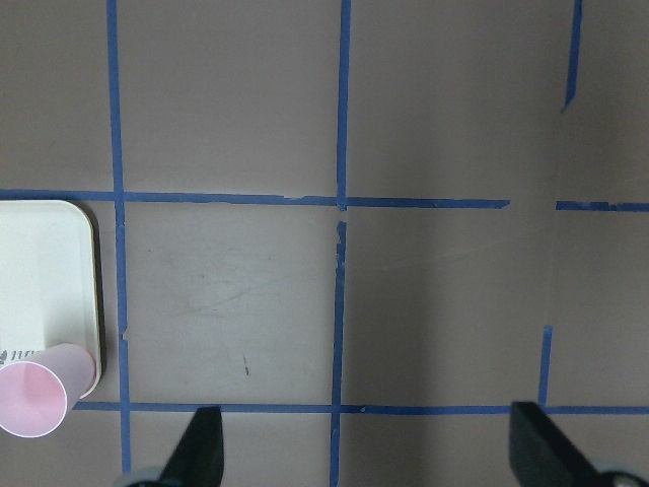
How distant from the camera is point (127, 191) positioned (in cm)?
50.6

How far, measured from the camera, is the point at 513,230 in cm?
52.3

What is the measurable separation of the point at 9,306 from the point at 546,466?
1.864ft

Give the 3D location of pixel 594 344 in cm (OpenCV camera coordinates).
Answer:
(31.0, 11.5, 54.4)

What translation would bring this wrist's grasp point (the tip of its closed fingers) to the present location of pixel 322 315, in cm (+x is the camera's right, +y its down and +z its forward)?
(-1.7, 2.1, 37.0)

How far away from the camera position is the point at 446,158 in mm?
511

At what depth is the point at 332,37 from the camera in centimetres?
49.0

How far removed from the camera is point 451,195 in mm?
516

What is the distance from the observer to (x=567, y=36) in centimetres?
49.7

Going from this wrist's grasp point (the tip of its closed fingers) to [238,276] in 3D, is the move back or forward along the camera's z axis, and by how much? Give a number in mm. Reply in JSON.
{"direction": "forward", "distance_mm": 362}

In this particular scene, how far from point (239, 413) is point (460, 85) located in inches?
17.34

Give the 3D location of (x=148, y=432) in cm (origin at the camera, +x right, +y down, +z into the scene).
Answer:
(-20.7, 21.7, 54.4)

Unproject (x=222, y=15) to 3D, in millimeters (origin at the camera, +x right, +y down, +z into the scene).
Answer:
(-108, -237, 484)

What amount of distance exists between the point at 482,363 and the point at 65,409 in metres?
0.441

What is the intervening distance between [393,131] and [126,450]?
0.475 meters

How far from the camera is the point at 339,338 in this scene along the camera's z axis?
53.5 cm

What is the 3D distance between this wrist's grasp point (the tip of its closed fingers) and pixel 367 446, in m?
0.433

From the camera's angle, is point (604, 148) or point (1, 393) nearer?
point (1, 393)

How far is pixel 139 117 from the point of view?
1.628 feet

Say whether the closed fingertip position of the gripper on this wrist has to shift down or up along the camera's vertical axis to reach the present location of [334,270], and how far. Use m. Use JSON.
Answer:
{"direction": "up", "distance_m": 0.030}

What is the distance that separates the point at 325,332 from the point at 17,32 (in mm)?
451

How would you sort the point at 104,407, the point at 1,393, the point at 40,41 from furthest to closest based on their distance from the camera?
the point at 104,407 > the point at 40,41 > the point at 1,393

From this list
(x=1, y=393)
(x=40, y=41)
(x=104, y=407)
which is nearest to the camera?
(x=1, y=393)

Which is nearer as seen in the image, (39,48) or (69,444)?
(39,48)

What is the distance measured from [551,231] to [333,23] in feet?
1.073

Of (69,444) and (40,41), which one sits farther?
(69,444)

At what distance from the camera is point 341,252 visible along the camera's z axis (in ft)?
1.711
